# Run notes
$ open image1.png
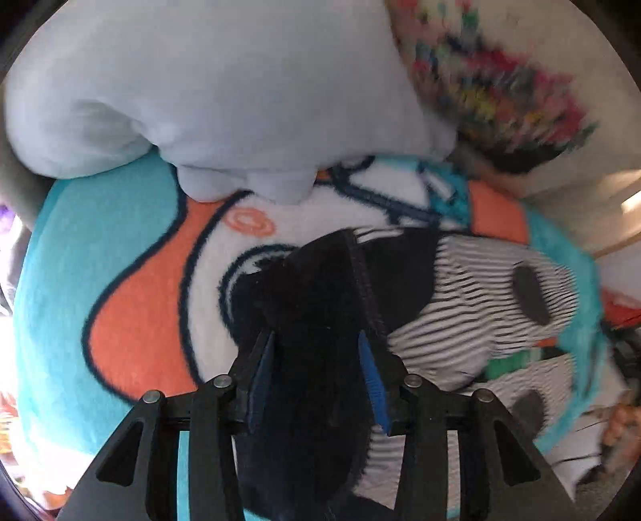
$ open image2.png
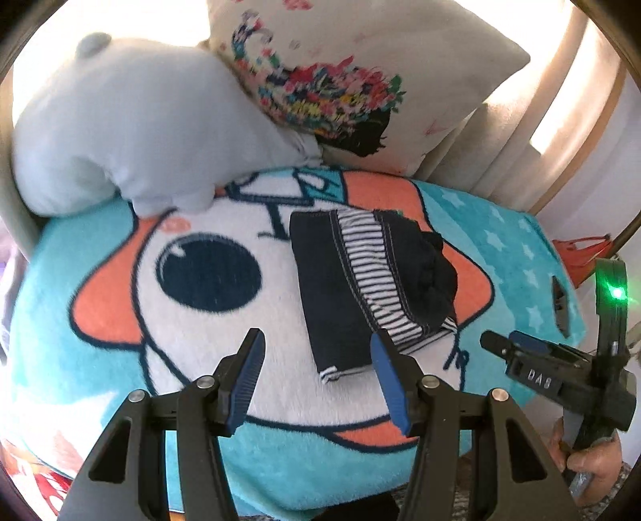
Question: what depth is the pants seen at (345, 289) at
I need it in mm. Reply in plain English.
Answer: In camera coordinates, the pants seen at (345, 289) have a depth of 199 millimeters.

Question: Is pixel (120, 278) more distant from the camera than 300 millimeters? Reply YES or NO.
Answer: NO

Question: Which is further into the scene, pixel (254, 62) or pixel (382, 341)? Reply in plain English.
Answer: Of pixel (254, 62) and pixel (382, 341), the one farther from the camera is pixel (254, 62).

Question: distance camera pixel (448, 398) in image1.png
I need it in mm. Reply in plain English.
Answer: The distance between the lens and pixel (448, 398) in image1.png is 70 millimeters.

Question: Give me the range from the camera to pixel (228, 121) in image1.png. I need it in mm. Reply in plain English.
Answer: The camera's distance to pixel (228, 121) in image1.png comes out to 115 millimeters.

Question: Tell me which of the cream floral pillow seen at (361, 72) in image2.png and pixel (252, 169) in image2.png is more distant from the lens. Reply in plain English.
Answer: When the cream floral pillow seen at (361, 72) in image2.png and pixel (252, 169) in image2.png are compared by camera distance, the farther is pixel (252, 169) in image2.png.

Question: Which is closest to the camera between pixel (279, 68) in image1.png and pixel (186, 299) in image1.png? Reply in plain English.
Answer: Of the two, pixel (279, 68) in image1.png and pixel (186, 299) in image1.png, the one nearest the camera is pixel (279, 68) in image1.png.

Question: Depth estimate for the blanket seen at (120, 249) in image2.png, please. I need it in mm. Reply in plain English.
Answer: From the lens, the blanket seen at (120, 249) in image2.png is about 203 millimeters away.

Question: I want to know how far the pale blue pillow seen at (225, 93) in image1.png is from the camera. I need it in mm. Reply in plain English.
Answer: The z-distance from the camera to the pale blue pillow seen at (225, 93) in image1.png is 96 millimeters.

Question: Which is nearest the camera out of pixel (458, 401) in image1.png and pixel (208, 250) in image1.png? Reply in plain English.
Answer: Between pixel (458, 401) in image1.png and pixel (208, 250) in image1.png, the one closer to the camera is pixel (458, 401) in image1.png.

